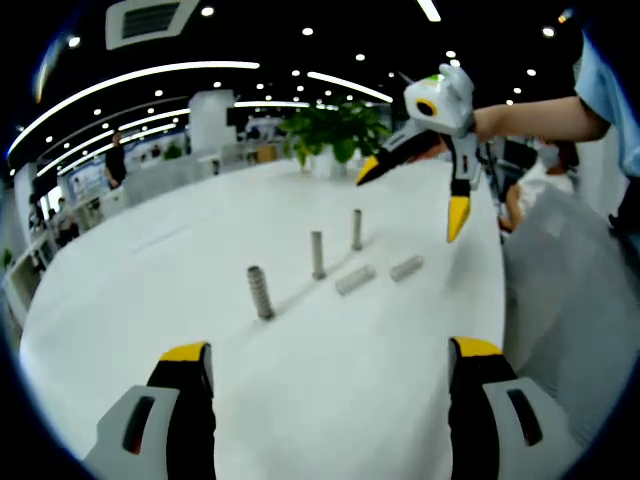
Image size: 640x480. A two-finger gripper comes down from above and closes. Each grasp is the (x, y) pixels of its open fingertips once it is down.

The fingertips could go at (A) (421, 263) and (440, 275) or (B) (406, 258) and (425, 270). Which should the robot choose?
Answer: B

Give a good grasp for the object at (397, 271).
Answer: [[392, 264], [422, 274]]

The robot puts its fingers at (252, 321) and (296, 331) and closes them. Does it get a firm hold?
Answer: No

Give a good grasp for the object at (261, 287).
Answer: [[237, 293], [286, 299]]

